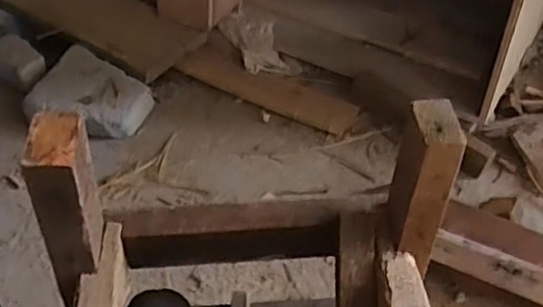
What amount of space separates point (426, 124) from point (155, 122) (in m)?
0.753

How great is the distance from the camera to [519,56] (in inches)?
48.73

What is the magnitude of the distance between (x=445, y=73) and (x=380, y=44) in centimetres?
16.0

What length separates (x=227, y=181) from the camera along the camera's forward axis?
1058 millimetres

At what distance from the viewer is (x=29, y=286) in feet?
2.980

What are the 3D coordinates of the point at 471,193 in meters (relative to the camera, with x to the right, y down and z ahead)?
(0.336, 0.068, 1.040)

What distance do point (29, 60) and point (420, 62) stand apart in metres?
0.768

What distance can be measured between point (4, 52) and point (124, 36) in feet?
0.767

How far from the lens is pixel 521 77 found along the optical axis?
125.1 cm

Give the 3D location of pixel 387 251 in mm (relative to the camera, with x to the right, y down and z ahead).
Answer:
(113, 95, 600)

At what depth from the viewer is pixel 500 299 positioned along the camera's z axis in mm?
882

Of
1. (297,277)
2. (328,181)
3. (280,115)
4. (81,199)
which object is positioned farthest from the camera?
(280,115)

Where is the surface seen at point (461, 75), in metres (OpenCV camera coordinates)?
(0.359, -0.148, 1.174)

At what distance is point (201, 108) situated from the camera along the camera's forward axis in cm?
121.2

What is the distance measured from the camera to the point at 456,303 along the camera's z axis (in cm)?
89.1

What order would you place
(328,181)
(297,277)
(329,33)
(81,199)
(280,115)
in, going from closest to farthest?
(81,199) < (297,277) < (328,181) < (280,115) < (329,33)

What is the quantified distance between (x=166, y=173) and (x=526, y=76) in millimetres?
743

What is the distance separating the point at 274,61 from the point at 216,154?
10.80 inches

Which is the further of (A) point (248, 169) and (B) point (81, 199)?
(A) point (248, 169)

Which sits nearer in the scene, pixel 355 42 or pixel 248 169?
pixel 248 169

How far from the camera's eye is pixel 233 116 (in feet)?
3.928

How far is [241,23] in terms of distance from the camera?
4.219 feet

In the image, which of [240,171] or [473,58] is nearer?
[240,171]
